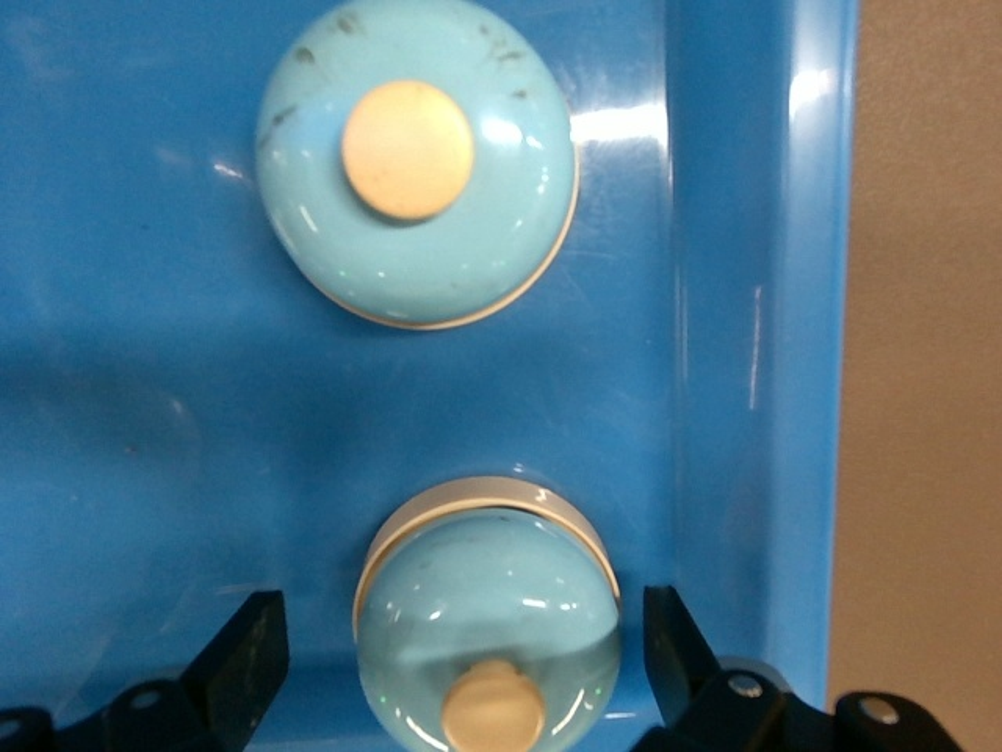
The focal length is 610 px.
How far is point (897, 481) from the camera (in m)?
0.16
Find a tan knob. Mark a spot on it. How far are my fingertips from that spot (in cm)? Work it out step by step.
Where the fingertips would meet: at (464, 599), depth ≈ 16.4 cm
Tan knob: at (492, 708), depth ≈ 11.2 cm
Forward = object depth - fingertip depth = 11.2 - 16.4 = -5.2 cm
Right of the fingertips ≈ 0.9 cm
Down from the fingertips ≈ 0.2 cm
Straight-line distance = √(forward² + right² + down²) = √((-5.2)² + 0.9² + 0.2²) = 5.3 cm
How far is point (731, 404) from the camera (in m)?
0.13
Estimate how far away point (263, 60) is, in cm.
12.8
